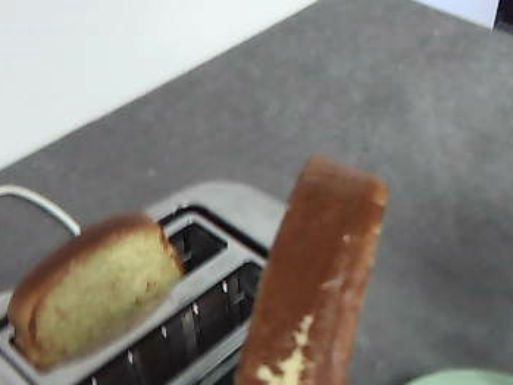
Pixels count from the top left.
### Does the slice at x=100, y=284 have a width larger than 10cm? (Y/N)
N

### I need the length of the slice at x=100, y=284. Tell me briefly.
My estimate is 10.0cm.

### What's the z-distance of the slice at x=100, y=284 from the camera? Tell me briefly.
The depth is 38.2cm.

